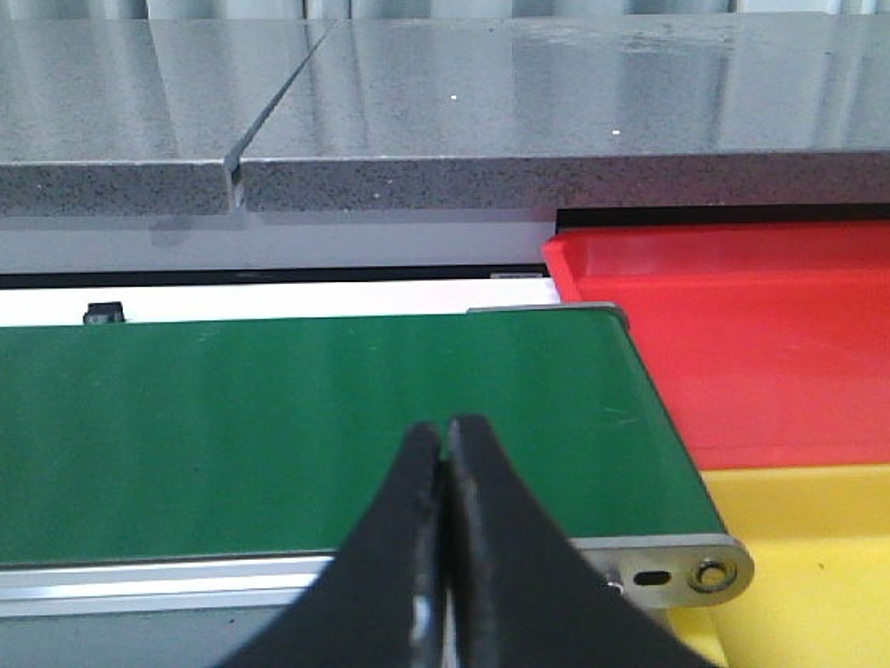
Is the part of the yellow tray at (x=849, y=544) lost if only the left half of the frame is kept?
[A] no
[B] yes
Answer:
[B] yes
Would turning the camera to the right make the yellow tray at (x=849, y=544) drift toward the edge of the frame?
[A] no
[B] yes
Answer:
[A] no
